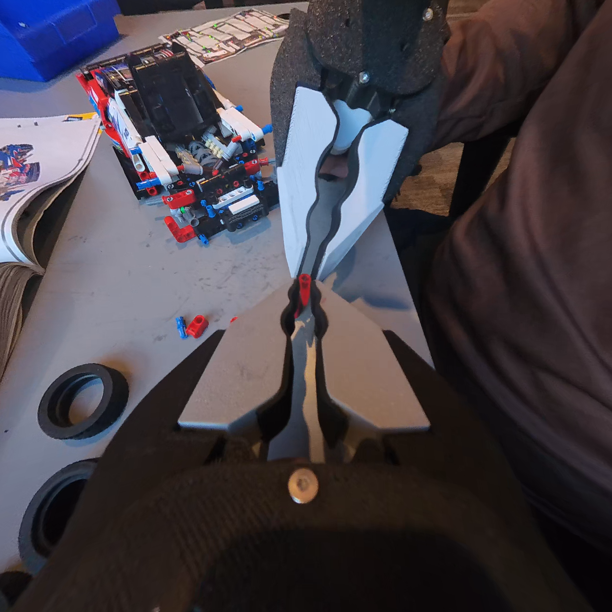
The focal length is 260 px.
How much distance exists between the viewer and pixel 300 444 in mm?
148

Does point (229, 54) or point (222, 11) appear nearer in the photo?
point (229, 54)

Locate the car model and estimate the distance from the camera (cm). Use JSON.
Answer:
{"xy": [178, 145], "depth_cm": 23.1}

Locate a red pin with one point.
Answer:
(303, 288)

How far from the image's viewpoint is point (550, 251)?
0.541ft

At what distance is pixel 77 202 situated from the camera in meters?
0.253

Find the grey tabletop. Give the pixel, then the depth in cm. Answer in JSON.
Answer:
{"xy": [126, 281], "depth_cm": 20.7}

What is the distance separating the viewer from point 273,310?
0.105m

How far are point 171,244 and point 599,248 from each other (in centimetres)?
29.5

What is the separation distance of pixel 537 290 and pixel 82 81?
1.570 ft

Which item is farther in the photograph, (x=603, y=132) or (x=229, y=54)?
(x=229, y=54)

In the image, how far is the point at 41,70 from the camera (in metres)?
0.368

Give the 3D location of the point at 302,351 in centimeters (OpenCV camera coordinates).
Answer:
(-0.2, 3.1, 17.5)

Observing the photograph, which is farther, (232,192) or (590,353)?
(232,192)

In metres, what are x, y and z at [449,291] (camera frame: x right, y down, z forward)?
(0.136, -0.014, 0.243)

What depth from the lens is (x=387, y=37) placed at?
0.129 metres

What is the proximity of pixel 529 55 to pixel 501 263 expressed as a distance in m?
0.196

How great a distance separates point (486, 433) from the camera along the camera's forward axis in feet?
0.205

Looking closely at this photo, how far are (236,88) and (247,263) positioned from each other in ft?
0.997

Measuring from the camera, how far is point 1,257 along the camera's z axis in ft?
0.643
